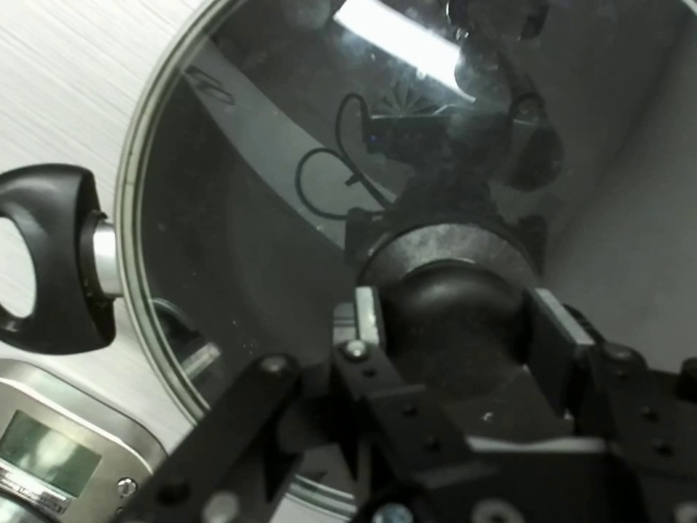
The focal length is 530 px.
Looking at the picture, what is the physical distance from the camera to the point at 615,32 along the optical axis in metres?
0.171

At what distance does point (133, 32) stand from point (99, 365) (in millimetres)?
207

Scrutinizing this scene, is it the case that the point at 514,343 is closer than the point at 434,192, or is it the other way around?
the point at 514,343

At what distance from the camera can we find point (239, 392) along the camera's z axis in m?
0.109

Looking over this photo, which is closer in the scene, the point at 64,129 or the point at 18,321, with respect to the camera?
the point at 18,321

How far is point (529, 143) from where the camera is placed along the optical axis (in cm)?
18.6

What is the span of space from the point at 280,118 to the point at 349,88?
0.088 feet

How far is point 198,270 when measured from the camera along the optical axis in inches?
8.38

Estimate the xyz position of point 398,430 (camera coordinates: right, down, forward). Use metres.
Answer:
(0.009, 0.029, 0.092)

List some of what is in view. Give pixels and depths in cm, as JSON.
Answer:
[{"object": "lid", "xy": [263, 290], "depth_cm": 21.4}, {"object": "display", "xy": [49, 453], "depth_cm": 34.9}]

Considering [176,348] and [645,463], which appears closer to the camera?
[645,463]

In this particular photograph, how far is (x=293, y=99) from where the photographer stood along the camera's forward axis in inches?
7.40

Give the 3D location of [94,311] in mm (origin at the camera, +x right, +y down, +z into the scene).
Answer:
(-107, 21, 225)

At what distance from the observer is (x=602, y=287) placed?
20.2 cm

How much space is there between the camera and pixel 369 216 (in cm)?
19.9

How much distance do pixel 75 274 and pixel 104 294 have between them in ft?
0.052

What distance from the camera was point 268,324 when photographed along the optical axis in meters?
0.217

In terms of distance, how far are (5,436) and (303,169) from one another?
295 millimetres
